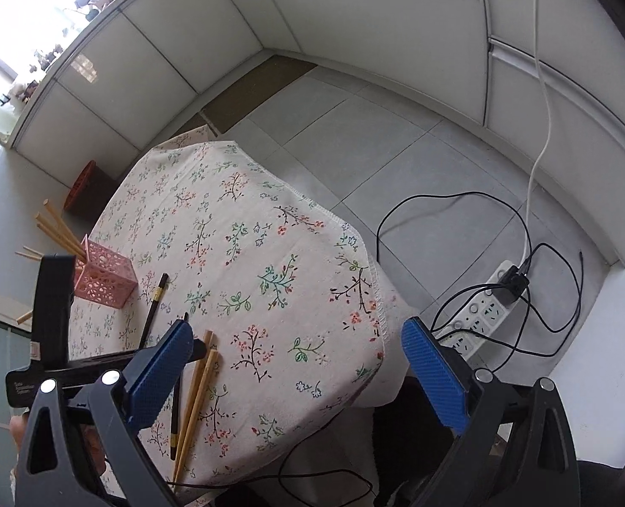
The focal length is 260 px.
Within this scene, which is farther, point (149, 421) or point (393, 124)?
point (393, 124)

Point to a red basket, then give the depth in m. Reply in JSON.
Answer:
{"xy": [82, 186], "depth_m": 0.714}

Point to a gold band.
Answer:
[158,294]

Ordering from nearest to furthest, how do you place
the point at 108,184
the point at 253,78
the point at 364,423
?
1. the point at 364,423
2. the point at 108,184
3. the point at 253,78

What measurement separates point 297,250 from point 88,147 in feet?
4.201

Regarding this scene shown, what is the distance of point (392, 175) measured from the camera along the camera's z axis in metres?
0.556

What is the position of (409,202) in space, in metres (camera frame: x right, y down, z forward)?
(0.206, -0.108, 0.518)

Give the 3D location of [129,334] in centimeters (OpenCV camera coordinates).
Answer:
(-28.3, 12.9, 31.9)

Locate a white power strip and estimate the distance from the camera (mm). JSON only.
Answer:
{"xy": [488, 309], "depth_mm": 359}

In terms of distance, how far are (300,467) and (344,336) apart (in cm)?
40.5

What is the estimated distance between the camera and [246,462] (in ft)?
0.642

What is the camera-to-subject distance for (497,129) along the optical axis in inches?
15.09

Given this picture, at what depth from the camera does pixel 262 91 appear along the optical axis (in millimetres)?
927

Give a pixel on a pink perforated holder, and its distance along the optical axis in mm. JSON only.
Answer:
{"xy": [106, 282], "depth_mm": 304}

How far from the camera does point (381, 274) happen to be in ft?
0.733

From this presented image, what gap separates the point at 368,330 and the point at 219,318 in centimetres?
15.9

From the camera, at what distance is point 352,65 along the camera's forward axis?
64.8 centimetres

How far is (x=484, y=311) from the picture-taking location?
0.361 meters

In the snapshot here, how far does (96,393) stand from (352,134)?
722 millimetres

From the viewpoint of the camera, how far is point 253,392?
220 mm

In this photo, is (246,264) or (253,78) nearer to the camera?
(246,264)
